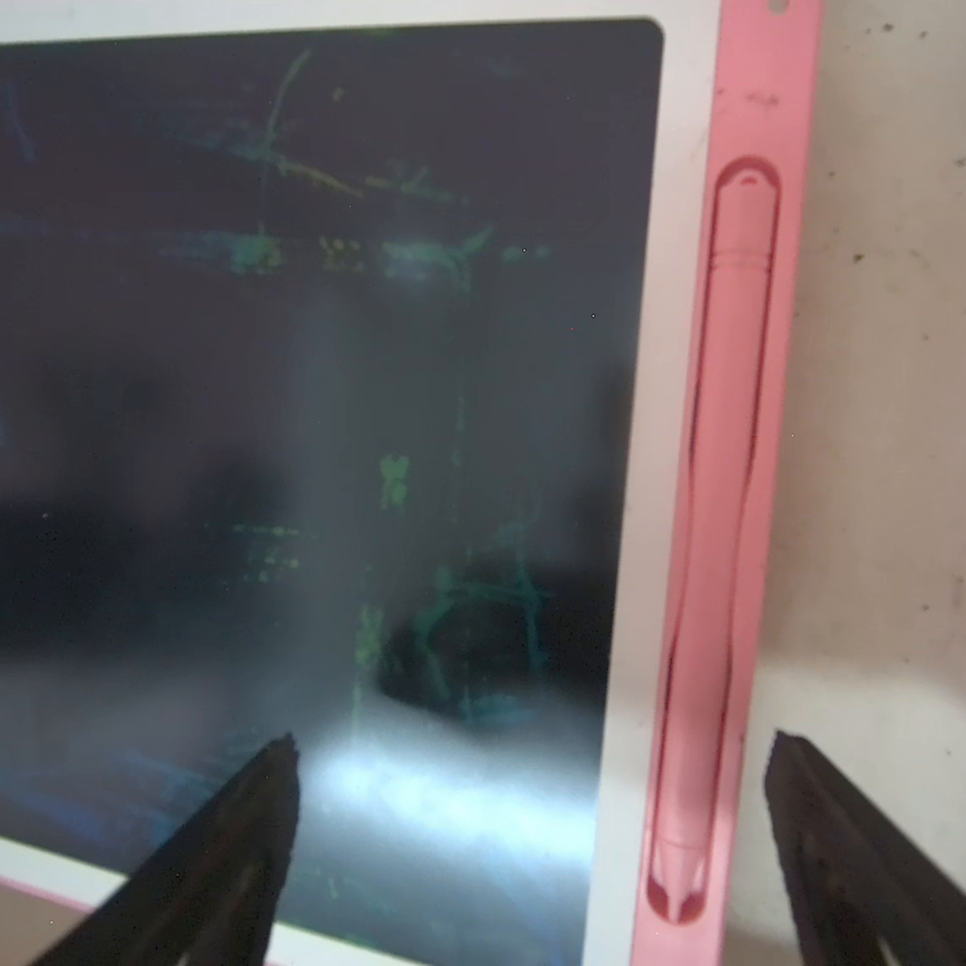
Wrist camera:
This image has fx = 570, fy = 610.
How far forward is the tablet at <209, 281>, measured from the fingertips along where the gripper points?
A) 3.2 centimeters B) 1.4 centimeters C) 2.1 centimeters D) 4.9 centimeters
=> D)
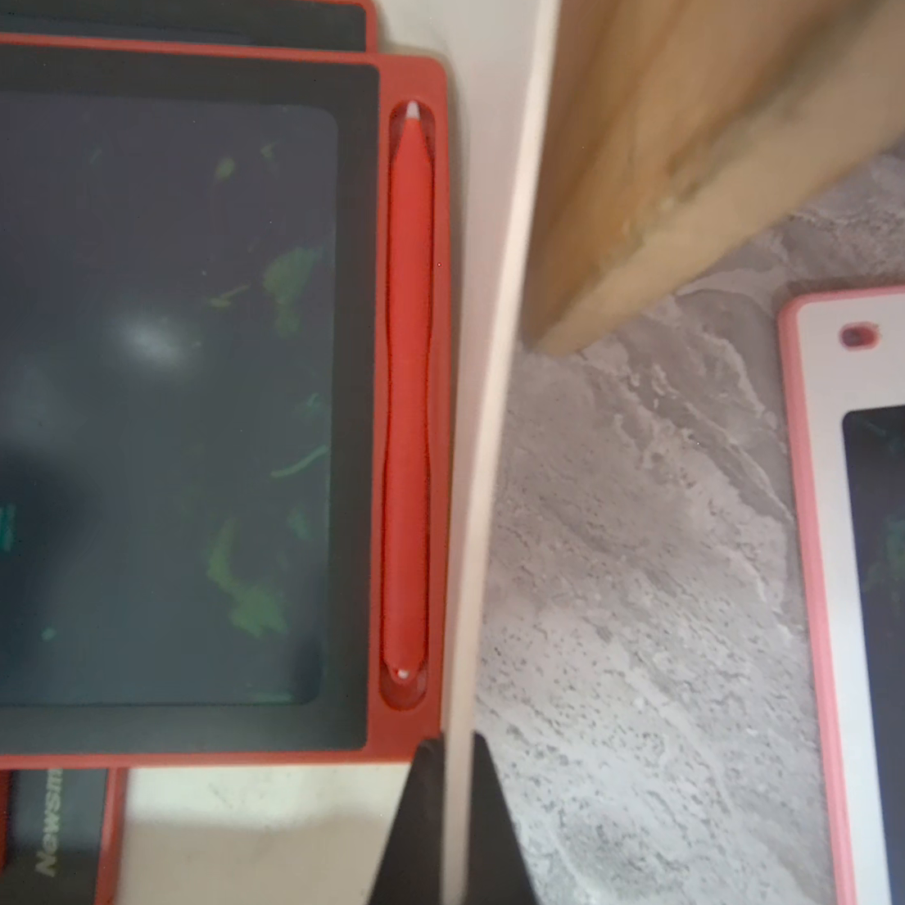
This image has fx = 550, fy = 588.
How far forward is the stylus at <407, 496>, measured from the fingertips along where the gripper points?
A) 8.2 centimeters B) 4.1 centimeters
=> B)
